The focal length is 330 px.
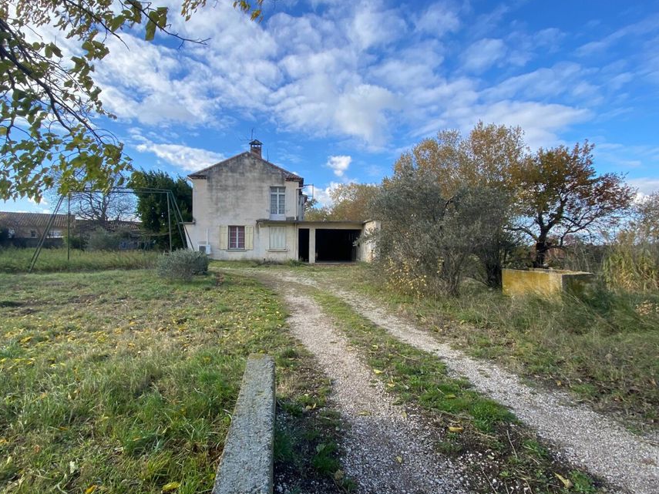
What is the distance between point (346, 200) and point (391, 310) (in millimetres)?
30065

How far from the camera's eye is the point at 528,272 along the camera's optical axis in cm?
649

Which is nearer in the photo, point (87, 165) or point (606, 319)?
point (87, 165)

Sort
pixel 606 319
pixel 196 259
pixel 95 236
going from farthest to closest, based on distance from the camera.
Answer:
1. pixel 95 236
2. pixel 196 259
3. pixel 606 319

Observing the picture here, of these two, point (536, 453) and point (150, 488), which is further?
point (536, 453)

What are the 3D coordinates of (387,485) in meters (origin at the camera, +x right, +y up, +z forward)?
(0.33, -1.38, 1.92)

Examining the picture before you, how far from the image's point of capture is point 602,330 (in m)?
4.73

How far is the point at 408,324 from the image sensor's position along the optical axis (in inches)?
225

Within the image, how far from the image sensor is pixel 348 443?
7.49ft

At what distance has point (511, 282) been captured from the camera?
6.96 meters

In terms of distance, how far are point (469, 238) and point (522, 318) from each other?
2.16 metres

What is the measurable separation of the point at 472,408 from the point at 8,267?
51.1 ft

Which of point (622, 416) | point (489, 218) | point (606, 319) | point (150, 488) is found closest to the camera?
point (150, 488)

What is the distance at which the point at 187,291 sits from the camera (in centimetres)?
832

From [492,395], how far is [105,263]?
14622 mm

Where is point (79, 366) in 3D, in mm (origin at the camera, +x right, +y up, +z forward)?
(-2413, -1148, 3032)

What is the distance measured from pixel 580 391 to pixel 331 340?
9.21 ft

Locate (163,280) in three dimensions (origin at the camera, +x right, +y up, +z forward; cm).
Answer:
(-514, -103, 985)

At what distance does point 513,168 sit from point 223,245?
15640 mm

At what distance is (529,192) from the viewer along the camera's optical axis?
15.3 metres

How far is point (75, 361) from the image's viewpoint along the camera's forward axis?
3.23 meters

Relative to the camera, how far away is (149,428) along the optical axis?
6.59 feet
